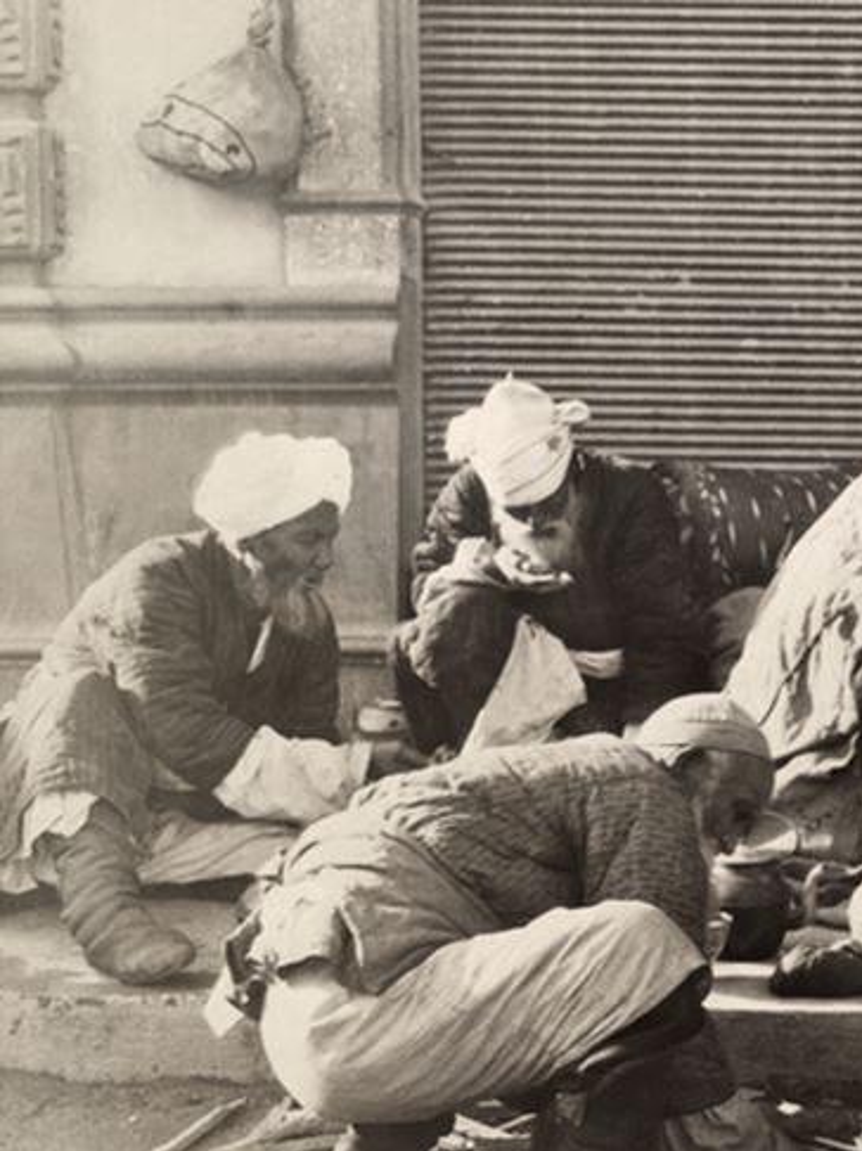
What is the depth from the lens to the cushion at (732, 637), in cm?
914.1
